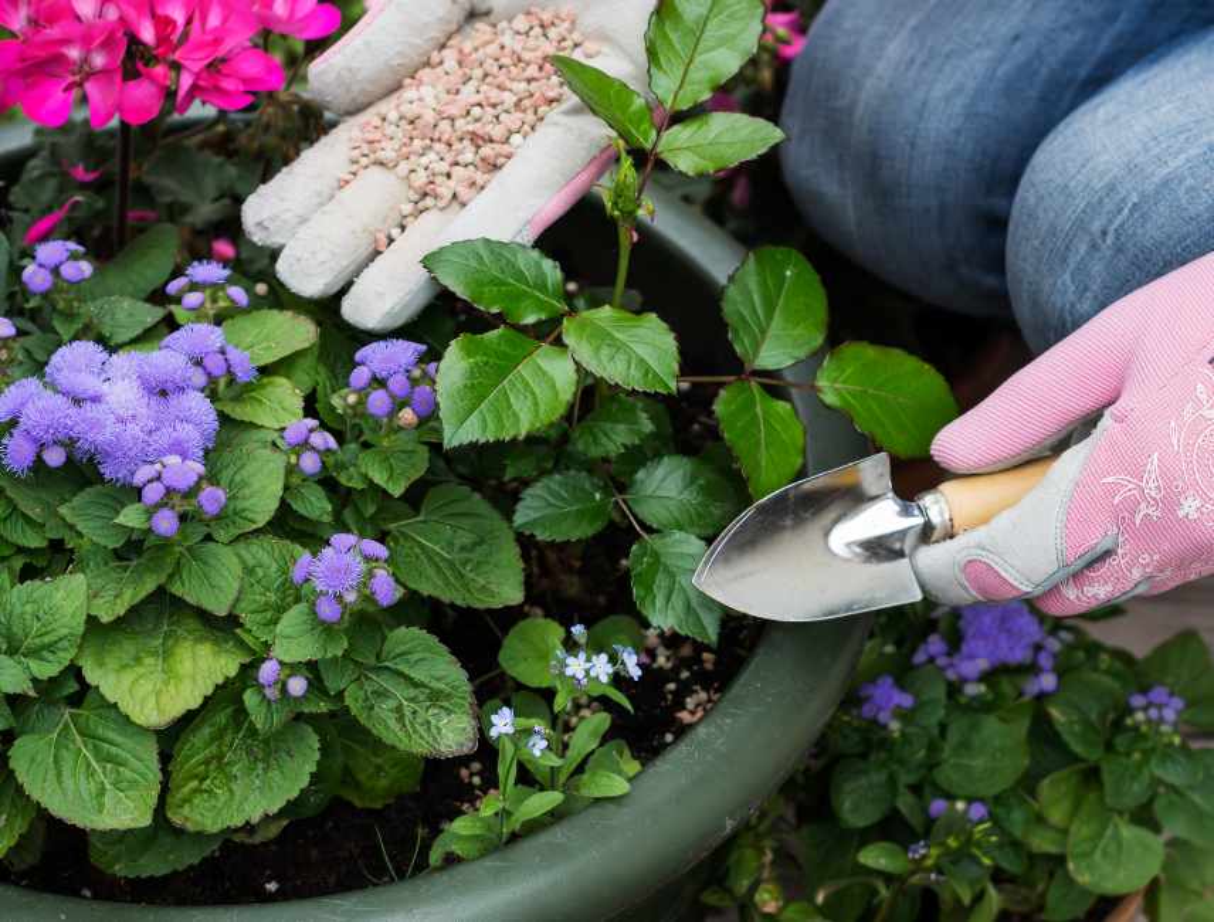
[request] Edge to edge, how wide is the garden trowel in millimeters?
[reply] 65 mm.
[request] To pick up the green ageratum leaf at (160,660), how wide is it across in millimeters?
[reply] 73 mm.
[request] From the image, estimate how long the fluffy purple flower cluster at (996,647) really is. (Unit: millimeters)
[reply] 78 mm.
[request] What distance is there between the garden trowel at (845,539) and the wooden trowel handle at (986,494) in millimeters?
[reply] 66 mm.
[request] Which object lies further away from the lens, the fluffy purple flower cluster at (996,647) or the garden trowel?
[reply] The fluffy purple flower cluster.
